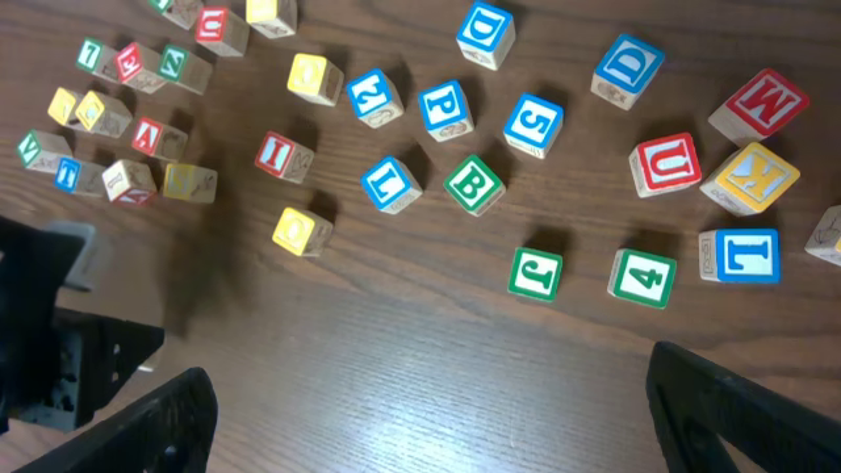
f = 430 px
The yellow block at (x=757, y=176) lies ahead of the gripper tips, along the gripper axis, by 16 centimetres.
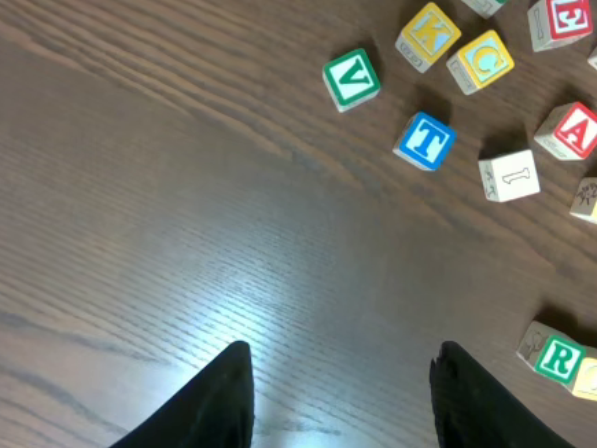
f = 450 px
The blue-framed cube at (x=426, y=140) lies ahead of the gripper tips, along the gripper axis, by 22 centimetres.
